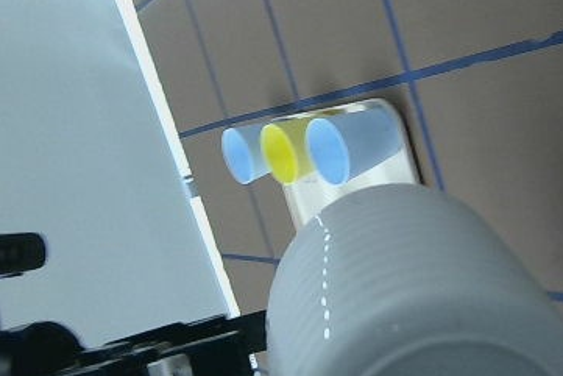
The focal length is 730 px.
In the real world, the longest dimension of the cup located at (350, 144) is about 10.2cm.
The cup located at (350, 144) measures 6.7cm across.
